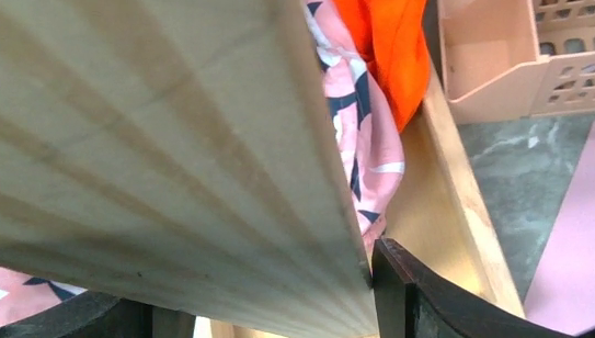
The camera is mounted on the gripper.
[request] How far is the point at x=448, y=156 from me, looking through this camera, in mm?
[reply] ~365 millimeters.
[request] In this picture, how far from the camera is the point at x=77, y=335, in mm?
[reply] ~73 millimeters.
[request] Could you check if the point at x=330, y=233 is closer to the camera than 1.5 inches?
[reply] No.
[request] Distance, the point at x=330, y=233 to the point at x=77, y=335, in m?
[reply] ~0.046 meters.
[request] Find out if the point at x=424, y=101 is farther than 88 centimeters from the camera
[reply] No.
